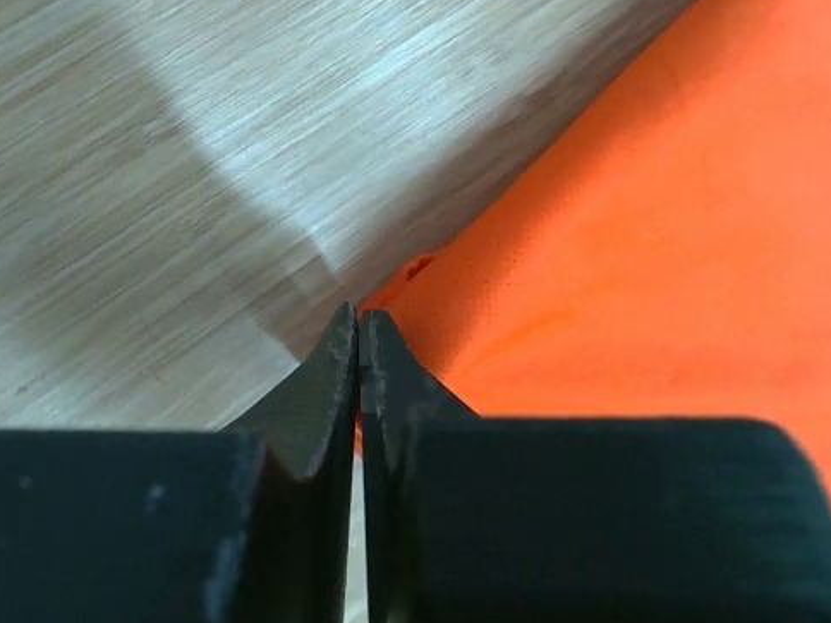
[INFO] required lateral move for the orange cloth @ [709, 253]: Right.
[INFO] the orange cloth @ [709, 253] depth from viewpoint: 7.4 inches.
